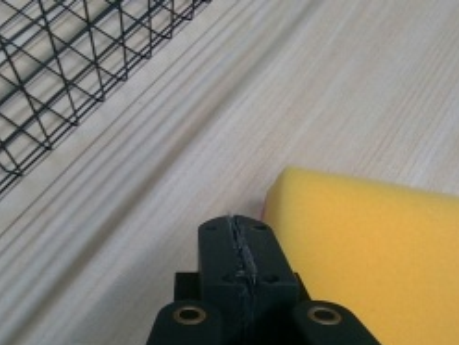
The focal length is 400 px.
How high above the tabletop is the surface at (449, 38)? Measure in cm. 0.0 cm
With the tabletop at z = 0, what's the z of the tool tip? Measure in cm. 1.9 cm
